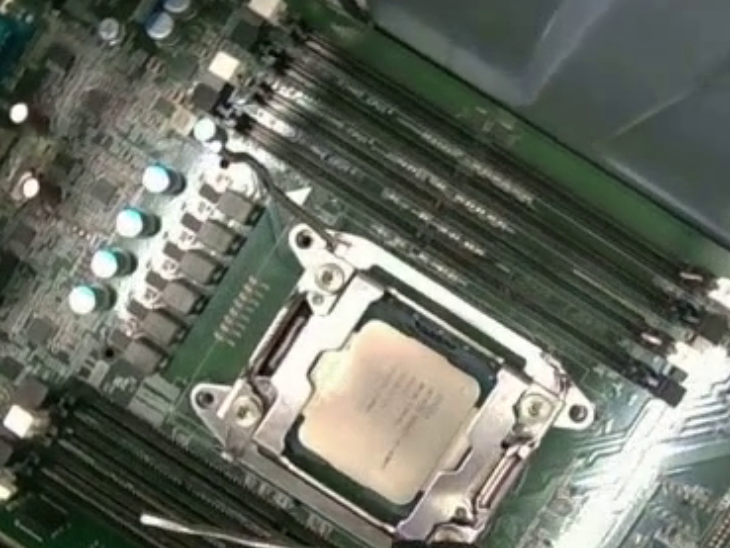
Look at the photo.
distance from camera to the thin metal lever @ (246, 541)? Measure in centimeters. Number only.

23.3

What is the distance between the camera and the cpu @ (386, 396)? Measure in centimeters. Number only.

22.6

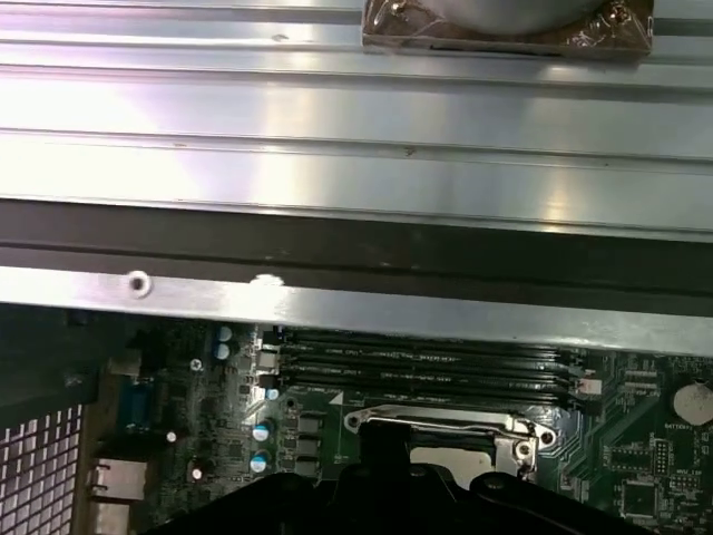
distance from camera to the cpu @ (445, 456)? Measure in centimeters. Number only.

21.1

What is the distance between the camera and the surface at (287, 307)? Measure in centimeters. Number only.

7.5

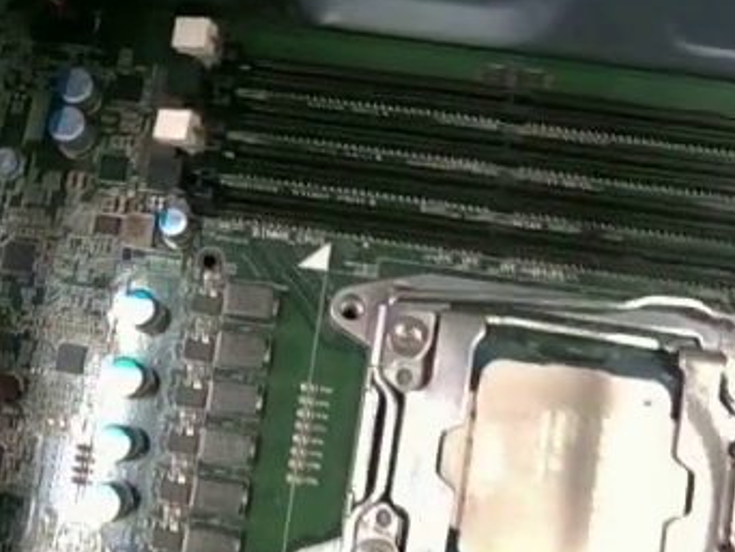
distance from camera to the green motherboard @ (316, 400)? Measure in centimeters. Number only.

18.3

What is the distance between the camera and the surface at (615, 413)? Measure in centimeters. Number only.

17.8

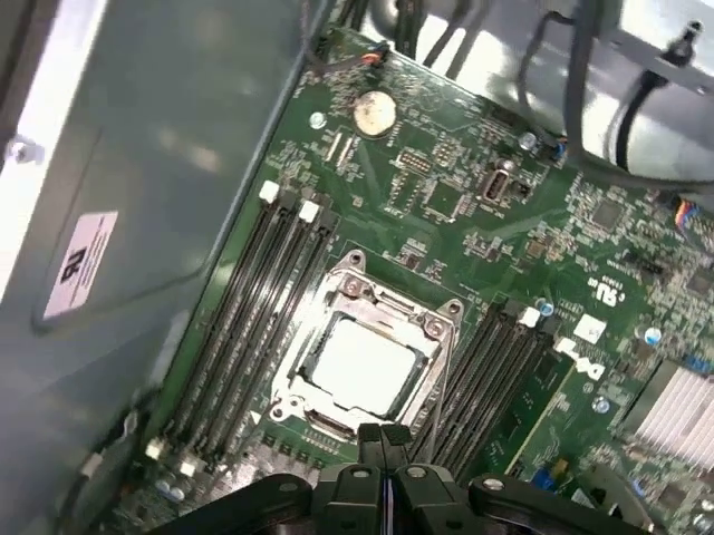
distance from camera to the socket @ (335, 305)? Measure in centimeters. Number only.

22.4

What is the distance between the camera and the surface at (346, 156)? Measure in centimeters. Number only.

21.8

